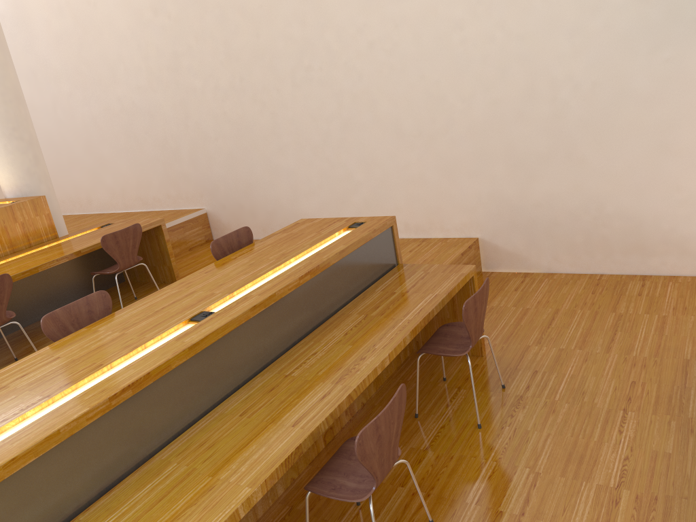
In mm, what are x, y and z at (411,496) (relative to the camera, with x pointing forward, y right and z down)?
(2710, 286, 1059)

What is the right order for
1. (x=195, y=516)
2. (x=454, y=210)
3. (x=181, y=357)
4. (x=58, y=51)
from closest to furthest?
(x=195, y=516), (x=181, y=357), (x=454, y=210), (x=58, y=51)

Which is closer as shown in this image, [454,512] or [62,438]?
[62,438]

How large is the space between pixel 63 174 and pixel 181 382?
6.50 metres

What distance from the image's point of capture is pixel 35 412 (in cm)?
214

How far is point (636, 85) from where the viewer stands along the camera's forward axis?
13.8ft

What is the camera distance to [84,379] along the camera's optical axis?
7.54 feet

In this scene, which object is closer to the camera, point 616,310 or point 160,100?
point 616,310

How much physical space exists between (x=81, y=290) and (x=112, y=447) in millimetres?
3683

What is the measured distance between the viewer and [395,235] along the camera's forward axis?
12.8ft

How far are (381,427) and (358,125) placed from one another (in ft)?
12.3

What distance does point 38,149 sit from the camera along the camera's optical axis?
5.62 m

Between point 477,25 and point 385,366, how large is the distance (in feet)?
10.1

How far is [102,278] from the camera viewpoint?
5.63 metres

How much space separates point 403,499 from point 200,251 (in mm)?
4324

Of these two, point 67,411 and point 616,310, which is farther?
point 616,310

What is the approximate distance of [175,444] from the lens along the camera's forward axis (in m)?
2.33

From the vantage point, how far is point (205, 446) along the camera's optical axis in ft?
7.49

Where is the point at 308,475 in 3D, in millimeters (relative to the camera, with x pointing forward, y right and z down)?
(2983, -193, 1061)

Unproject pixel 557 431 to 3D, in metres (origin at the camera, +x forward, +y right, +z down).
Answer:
(2.97, 1.03, 0.84)

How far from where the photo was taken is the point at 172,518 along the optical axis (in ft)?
6.29

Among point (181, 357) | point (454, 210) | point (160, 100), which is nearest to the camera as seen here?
point (181, 357)

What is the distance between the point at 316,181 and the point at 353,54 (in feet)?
4.14
